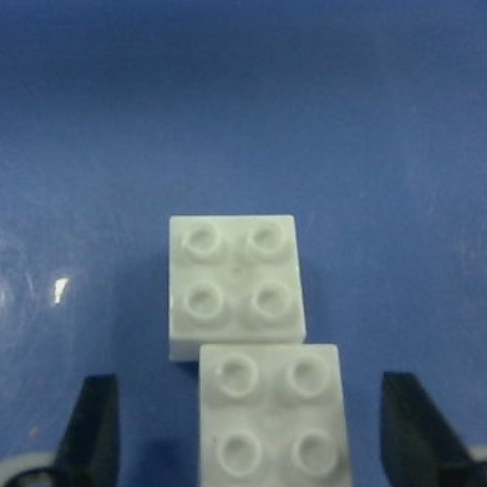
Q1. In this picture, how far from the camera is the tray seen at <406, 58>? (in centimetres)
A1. 22.8 centimetres

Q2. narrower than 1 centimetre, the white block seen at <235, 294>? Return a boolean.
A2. false

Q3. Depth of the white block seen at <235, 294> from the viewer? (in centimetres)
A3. 16.3 centimetres

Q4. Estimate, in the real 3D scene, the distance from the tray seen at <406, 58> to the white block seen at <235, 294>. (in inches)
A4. 4.4 inches

